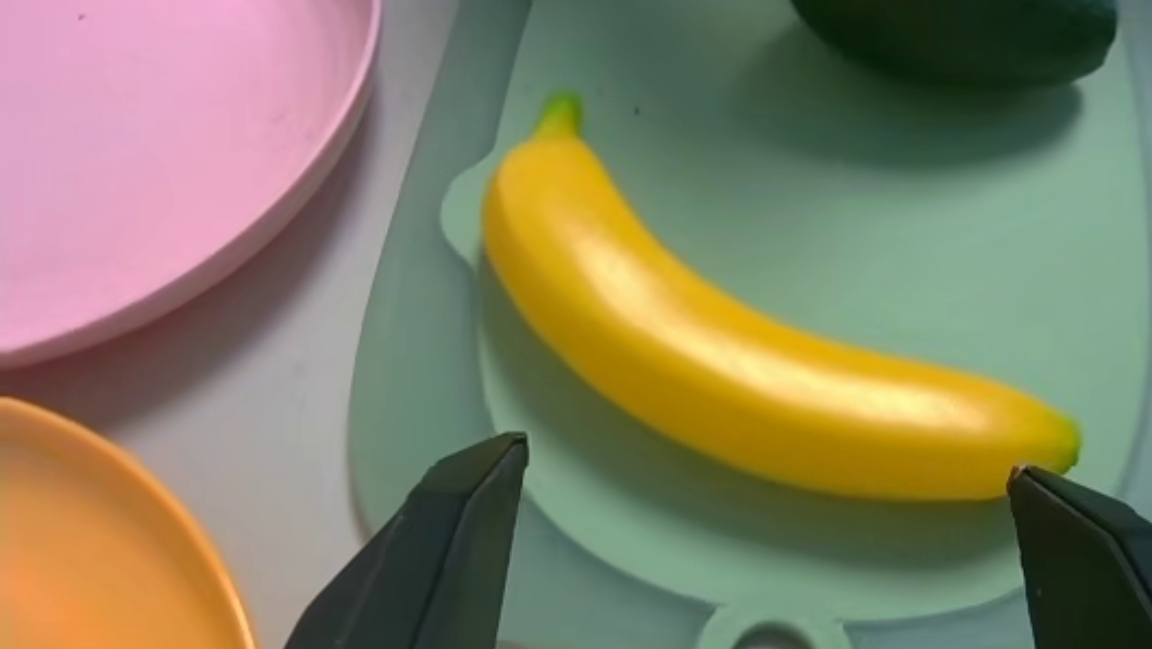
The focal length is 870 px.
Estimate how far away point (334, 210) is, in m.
0.238
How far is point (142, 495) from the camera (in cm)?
18.7
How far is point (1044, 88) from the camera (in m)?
0.252
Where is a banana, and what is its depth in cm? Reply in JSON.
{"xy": [806, 410], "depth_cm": 18.3}
